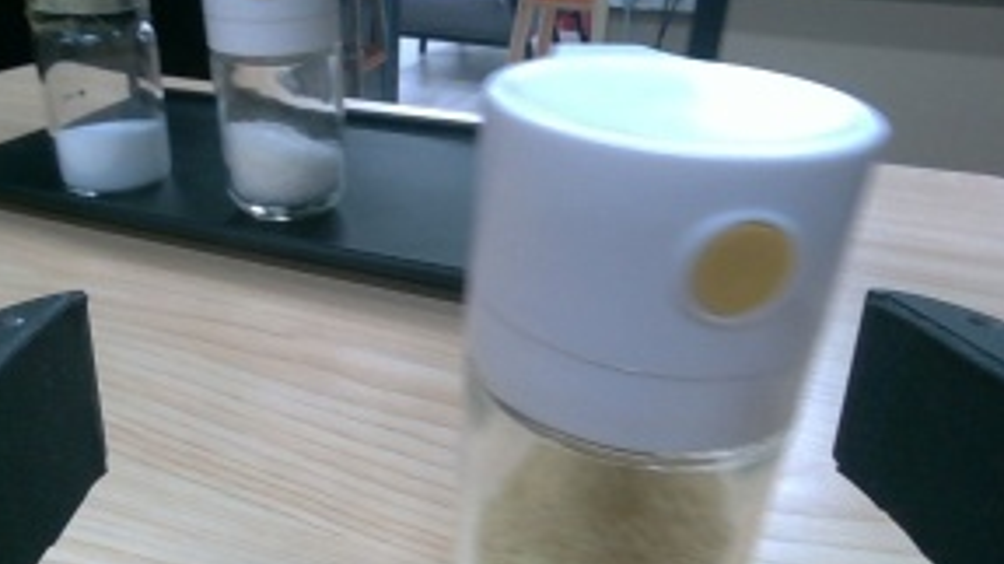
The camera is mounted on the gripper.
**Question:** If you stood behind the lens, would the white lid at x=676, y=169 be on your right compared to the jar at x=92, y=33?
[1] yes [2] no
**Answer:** 1

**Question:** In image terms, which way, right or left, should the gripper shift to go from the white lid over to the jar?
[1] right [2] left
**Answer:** 2

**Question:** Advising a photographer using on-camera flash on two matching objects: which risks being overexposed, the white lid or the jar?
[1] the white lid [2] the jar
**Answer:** 1

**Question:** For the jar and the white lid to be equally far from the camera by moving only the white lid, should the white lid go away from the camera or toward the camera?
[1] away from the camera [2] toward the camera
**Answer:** 1

